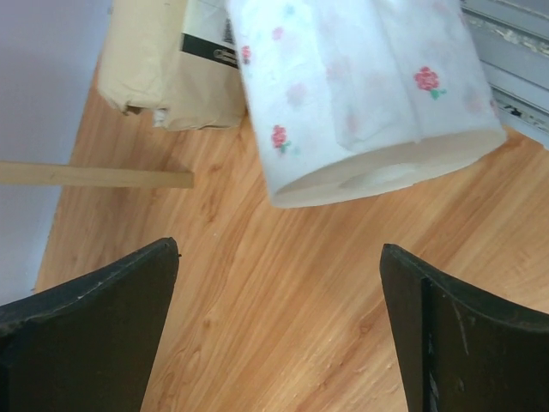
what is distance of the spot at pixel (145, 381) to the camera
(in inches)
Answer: 5 in
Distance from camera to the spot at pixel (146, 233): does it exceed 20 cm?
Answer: yes
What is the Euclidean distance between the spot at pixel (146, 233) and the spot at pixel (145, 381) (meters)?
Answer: 0.30 m
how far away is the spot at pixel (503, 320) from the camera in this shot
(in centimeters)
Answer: 7 cm
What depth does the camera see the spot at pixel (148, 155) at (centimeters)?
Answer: 40 cm
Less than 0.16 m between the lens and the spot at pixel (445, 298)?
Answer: yes
